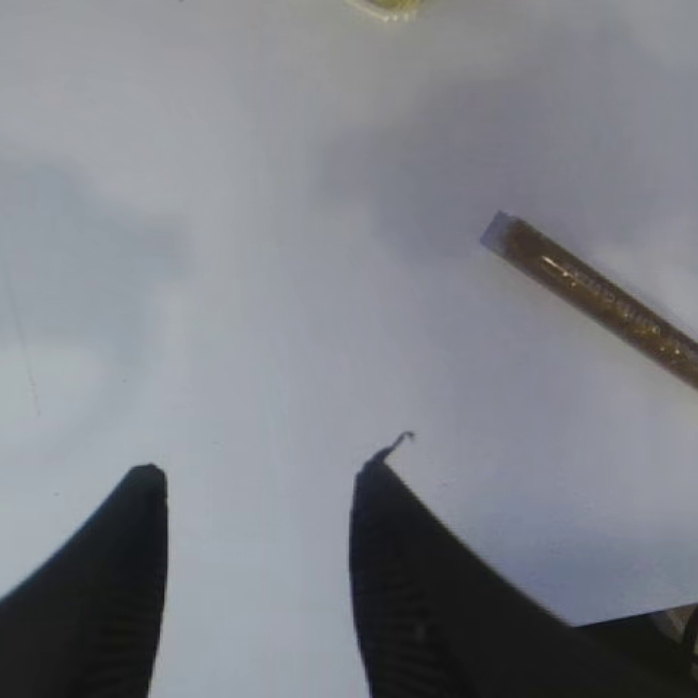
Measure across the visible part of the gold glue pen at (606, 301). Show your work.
Physical span ≈ 1.4 cm
Opposite edges: (595, 319), (617, 286)
Span in the image = sqrt((617 - 595)^2 + (319 - 286)^2) = 40 px
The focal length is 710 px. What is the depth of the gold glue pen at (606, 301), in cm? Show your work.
Distance = focal length * physical span / span in the image = 710 * 1.4 / 40 = 24.8 cm
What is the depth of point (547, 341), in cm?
27.7
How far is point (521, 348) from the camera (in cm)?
27.7
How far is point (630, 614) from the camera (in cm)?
29.0
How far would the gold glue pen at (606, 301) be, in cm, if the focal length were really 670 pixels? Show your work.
Distance = focal length * physical span / span in the image = 670 * 1.4 / 40 = 23.4 cm
